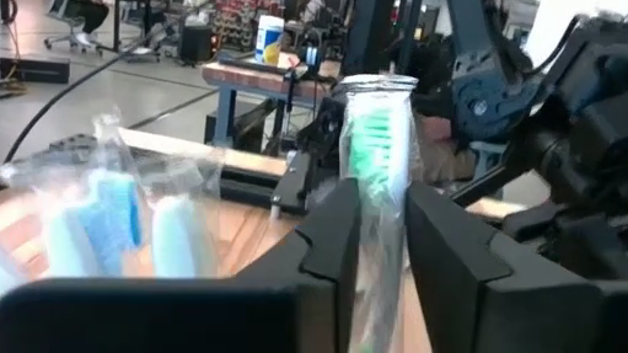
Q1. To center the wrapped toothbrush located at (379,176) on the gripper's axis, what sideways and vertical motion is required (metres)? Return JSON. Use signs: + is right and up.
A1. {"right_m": 0.00, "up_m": 0.01}

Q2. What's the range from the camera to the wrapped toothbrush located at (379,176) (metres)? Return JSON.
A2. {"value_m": 0.10}

